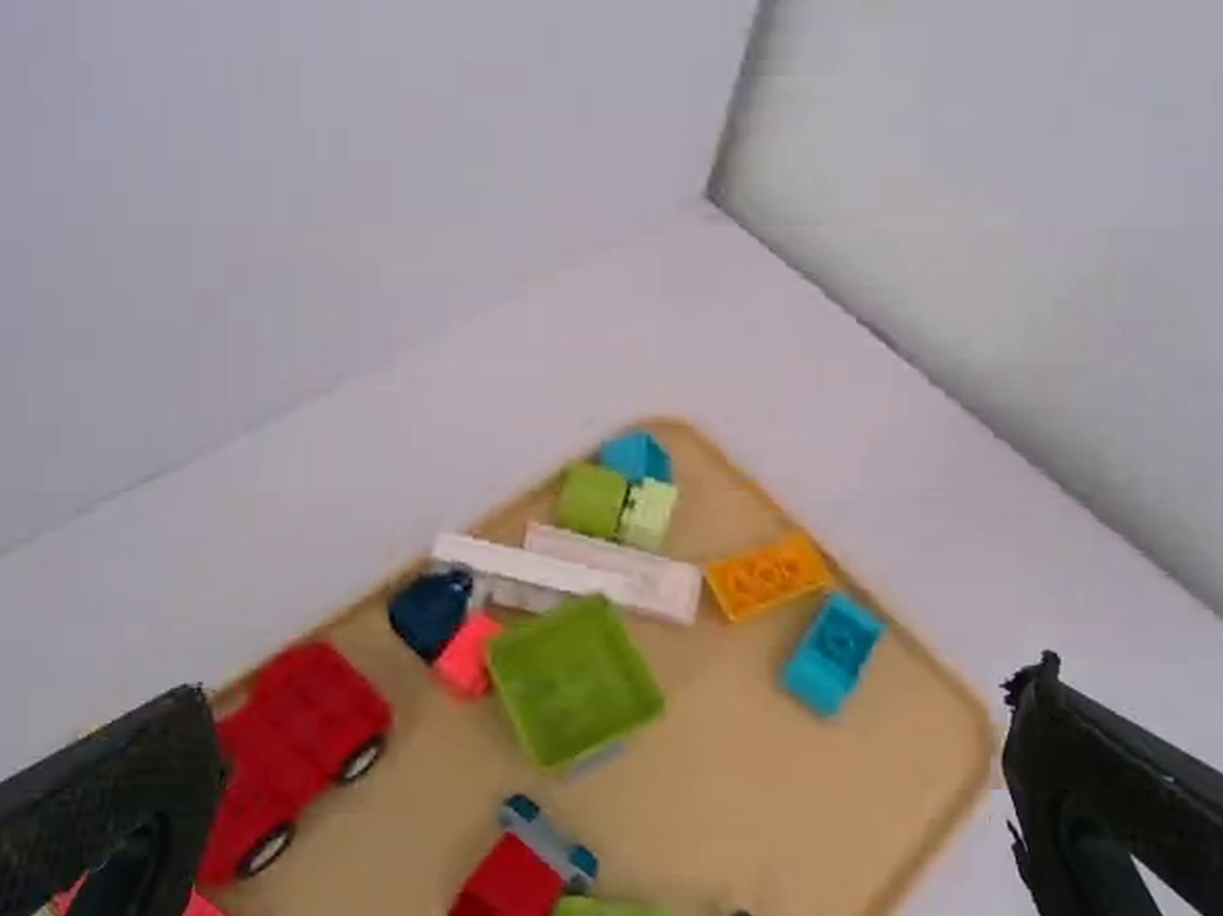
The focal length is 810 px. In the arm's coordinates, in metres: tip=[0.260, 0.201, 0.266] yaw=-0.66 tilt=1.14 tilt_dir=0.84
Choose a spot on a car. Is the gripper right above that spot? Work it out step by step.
Car: at (309, 730)
Where the gripper would land: below the image
Gap right in the image ≈ -0.091 m
Gap up in the image ≈ 0.085 m
Image right, in the arm's axes = (cos(yaw), sin(yaw)) = (cos(-0.66), sin(-0.66)) = (0.790, -0.613)
Image up, in the arm's axes = (-sin(yaw), cos(yaw)) = (0.613, 0.790)
Move = gap right · image right + gap up · image up = -0.091 · (0.790, -0.613) + 0.085 · (0.613, 0.790) = (-0.020, 0.123) m
Target = tip + move = (0.260, 0.201) + (-0.020, 0.123) = (0.240, 0.324) m
Length of the move = √((-0.020)² + 0.123²) = 0.125 m
Lined up (within 0.02 m)? 0.125 ≥ 0.02, so no
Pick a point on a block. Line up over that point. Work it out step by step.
Block: at (595, 492)
Where the gripper would land: below the image
Gap right in the image ≈ 0.030 m
Gap up in the image ≈ 0.217 m
Image right, in the arm's axes = (cos(yaw), sin(yaw)) = (cos(-0.66), sin(-0.66)) = (0.790, -0.613)
Image up, in the arm's axes = (-sin(yaw), cos(yaw)) = (0.613, 0.790)
Move = gap right · image right + gap up · image up = 0.030 · (0.790, -0.613) + 0.217 · (0.613, 0.790) = (0.157, 0.153) m
Target = tip + move = (0.260, 0.201) + (0.157, 0.153) = (0.417, 0.354) m
Length of the move = √(0.157² + 0.153²) = 0.219 m
Lined up before the move (within 0.02 m)? 0.219 ≥ 0.02, so no
